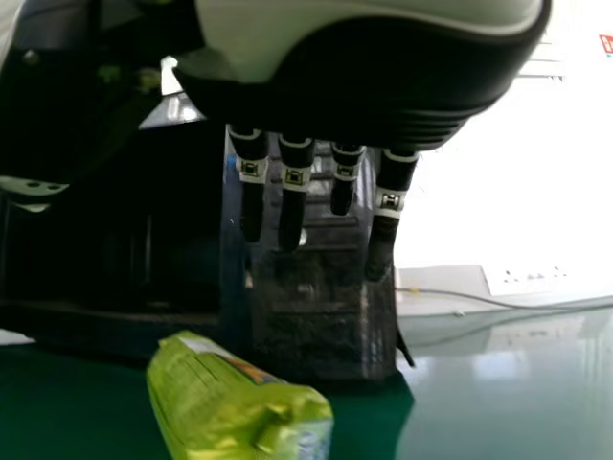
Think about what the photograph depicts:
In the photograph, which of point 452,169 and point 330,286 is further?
point 452,169

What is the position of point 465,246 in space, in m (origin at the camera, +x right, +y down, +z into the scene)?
(0.309, 0.052, 0.793)

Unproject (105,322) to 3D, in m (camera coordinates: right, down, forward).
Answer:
(-0.208, 0.090, 0.285)

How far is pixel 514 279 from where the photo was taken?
0.767 meters

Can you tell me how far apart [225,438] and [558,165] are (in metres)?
0.959

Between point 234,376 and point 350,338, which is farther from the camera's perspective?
point 350,338

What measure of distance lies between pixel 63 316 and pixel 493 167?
34.18 inches

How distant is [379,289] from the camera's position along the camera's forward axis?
0.811 feet

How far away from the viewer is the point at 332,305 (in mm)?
242

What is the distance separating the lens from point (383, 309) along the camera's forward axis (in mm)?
247

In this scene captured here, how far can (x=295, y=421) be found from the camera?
3.79 inches

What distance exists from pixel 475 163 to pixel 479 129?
0.290 ft

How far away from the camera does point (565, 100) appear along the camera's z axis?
0.822 m

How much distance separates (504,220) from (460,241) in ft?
0.398

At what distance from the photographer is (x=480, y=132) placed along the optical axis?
2.693 ft

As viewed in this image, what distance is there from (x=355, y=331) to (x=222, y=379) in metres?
0.140

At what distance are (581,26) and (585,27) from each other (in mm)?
18

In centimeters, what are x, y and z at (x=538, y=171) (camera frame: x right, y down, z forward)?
(51.4, -13.2, 80.2)

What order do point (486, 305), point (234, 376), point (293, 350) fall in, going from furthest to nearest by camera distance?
point (486, 305)
point (293, 350)
point (234, 376)

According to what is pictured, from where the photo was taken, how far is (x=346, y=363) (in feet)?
0.769

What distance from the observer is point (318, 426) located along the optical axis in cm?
10.4

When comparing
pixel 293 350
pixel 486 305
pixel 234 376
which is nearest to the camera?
pixel 234 376

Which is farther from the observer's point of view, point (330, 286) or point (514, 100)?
point (514, 100)
